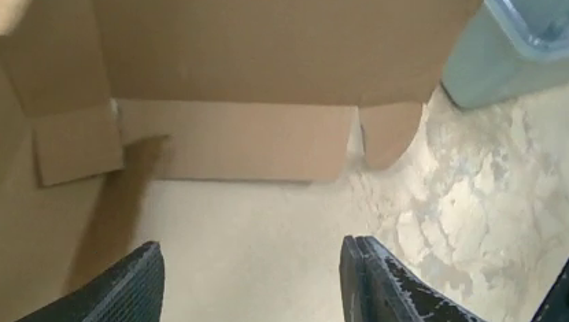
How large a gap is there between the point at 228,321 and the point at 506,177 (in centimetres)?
28.9

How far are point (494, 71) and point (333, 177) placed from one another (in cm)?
16.8

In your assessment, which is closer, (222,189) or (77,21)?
(77,21)

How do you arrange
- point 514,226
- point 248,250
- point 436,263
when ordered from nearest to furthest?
point 248,250 < point 436,263 < point 514,226

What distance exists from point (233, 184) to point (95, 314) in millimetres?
348

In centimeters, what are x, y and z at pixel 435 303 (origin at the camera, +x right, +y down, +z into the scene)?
(2.6, 2.5, 10.2)

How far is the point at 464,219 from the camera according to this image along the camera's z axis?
49.5 centimetres

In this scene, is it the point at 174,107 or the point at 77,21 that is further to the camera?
the point at 174,107

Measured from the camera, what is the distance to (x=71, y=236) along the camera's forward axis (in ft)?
1.273

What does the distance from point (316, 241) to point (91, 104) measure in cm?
18.9

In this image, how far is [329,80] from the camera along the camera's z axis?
1.366 feet

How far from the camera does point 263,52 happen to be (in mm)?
388

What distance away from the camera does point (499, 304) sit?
46.9 cm

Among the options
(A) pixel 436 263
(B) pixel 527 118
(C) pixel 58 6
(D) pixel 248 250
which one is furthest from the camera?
(B) pixel 527 118

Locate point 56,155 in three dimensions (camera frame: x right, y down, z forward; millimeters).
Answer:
(-152, -4, 395)

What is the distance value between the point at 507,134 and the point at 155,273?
19.11 inches

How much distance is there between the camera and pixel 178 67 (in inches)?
15.72

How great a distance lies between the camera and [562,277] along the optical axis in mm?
498

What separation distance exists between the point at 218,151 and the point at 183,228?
62mm

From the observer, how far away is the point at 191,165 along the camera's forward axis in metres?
0.432

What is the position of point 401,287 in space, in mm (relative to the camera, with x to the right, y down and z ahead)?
(22, 24, 112)

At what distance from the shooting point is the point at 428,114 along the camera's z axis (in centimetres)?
53.5

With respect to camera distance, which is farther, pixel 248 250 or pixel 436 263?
pixel 436 263
